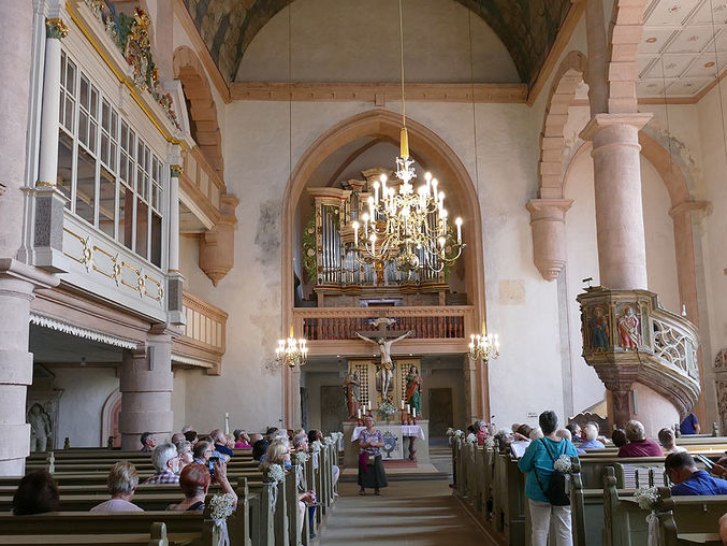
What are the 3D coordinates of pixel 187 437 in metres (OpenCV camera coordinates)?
(-2.11, 1.98, 8.36)

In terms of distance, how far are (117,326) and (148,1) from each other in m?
5.77

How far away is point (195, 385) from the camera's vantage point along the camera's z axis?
16.4 m

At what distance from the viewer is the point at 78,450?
31.8 ft

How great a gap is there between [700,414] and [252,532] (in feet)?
48.6

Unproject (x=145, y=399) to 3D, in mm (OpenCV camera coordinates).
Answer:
(-3103, 1799, 9949)

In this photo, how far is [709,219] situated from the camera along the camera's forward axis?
57.9 ft

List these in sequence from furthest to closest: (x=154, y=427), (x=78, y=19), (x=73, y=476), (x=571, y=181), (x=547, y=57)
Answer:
(x=571, y=181) > (x=547, y=57) > (x=154, y=427) > (x=78, y=19) > (x=73, y=476)

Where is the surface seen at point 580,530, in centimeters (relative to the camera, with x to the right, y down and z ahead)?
(138, 163, 437)

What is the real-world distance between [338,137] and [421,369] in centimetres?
637

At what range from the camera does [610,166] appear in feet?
35.7

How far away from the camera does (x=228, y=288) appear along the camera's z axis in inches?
660

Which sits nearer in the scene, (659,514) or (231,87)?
(659,514)

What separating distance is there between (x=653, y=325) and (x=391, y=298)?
403 inches

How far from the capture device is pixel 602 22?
1151 cm

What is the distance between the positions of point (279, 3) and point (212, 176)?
512cm

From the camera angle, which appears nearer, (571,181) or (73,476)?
(73,476)

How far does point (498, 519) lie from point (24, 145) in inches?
233

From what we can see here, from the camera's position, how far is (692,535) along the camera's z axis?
10.2ft

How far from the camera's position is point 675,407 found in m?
10.2

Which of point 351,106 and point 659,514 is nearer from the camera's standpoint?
point 659,514

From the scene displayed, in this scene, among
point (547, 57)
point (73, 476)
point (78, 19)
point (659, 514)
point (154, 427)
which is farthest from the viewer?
point (547, 57)

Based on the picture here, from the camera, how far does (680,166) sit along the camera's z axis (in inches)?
703
